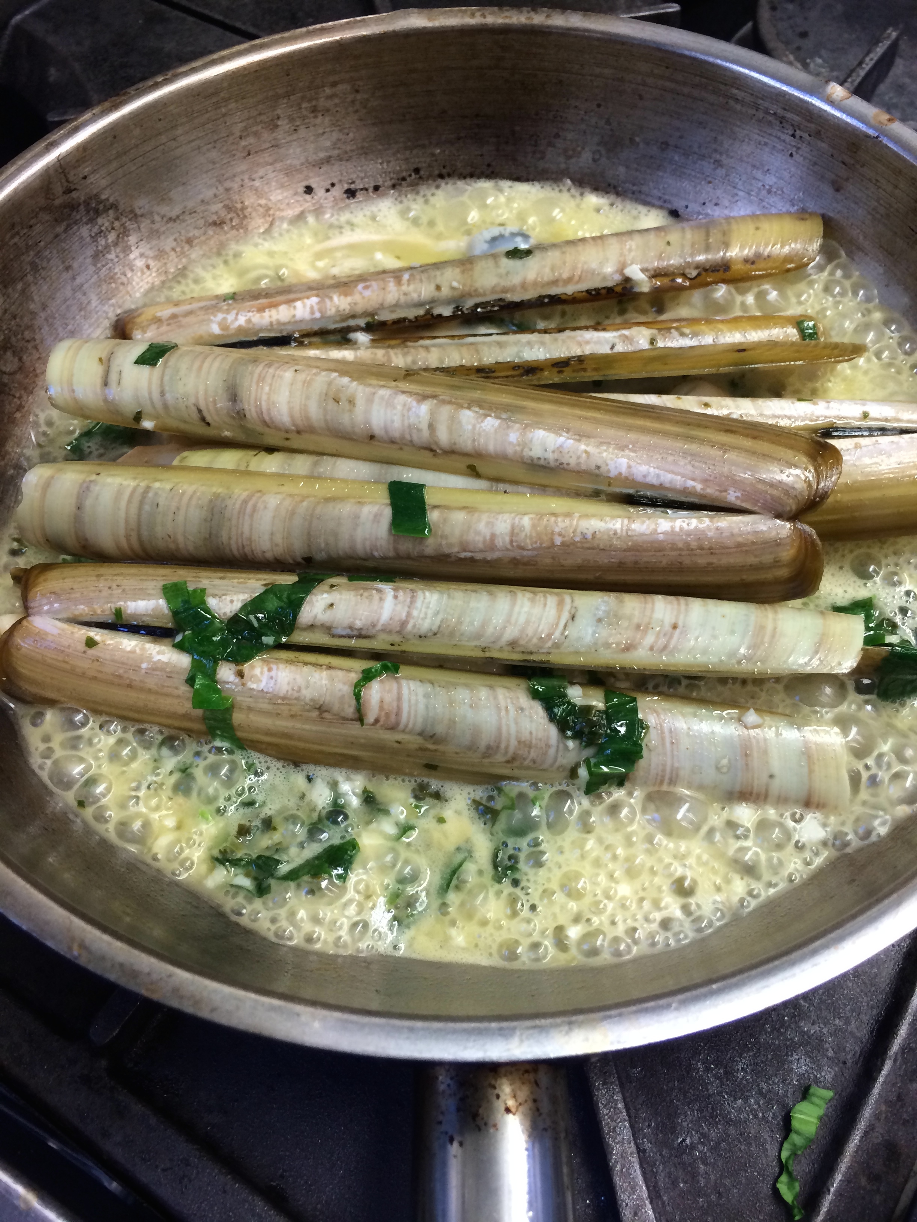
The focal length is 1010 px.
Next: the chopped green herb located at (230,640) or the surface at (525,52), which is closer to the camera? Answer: chopped green herb located at (230,640)
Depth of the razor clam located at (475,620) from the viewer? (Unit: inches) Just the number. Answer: 7.7
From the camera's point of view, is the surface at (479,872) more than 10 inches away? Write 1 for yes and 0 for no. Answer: 0
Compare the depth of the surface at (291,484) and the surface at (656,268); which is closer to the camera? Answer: surface at (291,484)
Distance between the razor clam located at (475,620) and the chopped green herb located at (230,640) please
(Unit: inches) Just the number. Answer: 1.9
